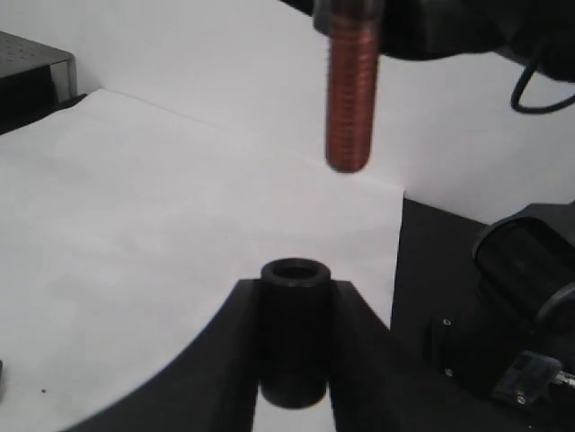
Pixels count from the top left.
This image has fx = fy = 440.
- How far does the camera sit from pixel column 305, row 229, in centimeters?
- approximately 61.6 centimeters
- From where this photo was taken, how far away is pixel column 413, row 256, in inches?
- approximately 25.3 inches
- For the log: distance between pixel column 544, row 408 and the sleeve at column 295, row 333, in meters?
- approximately 0.470 meters
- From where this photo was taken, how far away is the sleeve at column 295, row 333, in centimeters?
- approximately 10.5 centimeters
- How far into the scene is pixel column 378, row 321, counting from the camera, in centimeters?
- approximately 9.3 centimeters
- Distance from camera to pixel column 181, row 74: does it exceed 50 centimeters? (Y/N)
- Y
